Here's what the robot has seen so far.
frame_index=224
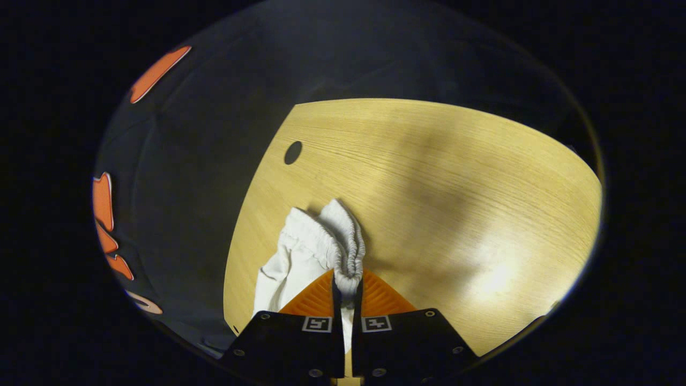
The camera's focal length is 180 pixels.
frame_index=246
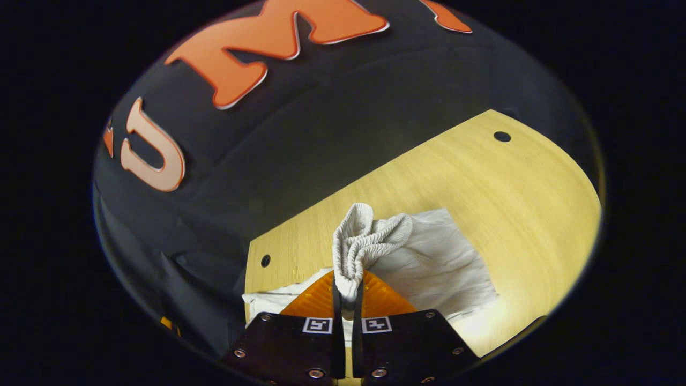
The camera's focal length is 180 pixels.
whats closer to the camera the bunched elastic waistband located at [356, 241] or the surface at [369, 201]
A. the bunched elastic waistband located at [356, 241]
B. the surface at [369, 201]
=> A. the bunched elastic waistband located at [356, 241]
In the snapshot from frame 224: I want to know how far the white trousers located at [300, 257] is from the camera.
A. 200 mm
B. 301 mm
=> A. 200 mm
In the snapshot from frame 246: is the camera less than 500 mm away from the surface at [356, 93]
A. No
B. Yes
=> B. Yes
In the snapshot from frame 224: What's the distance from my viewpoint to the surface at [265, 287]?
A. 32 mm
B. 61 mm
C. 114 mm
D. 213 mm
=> D. 213 mm
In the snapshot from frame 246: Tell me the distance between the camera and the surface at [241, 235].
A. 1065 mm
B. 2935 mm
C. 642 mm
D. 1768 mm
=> C. 642 mm
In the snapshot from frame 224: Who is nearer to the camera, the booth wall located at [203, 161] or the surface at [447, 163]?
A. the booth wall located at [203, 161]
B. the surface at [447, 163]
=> B. the surface at [447, 163]
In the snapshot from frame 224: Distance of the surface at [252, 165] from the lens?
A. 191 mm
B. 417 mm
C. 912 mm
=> B. 417 mm
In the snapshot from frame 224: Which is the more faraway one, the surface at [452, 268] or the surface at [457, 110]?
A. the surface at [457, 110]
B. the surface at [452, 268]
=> A. the surface at [457, 110]
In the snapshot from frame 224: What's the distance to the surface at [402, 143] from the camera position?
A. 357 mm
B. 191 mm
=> B. 191 mm
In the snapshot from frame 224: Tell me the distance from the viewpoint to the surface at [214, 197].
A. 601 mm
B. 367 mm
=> B. 367 mm
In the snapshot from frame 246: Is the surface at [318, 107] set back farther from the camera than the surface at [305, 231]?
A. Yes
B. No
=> B. No
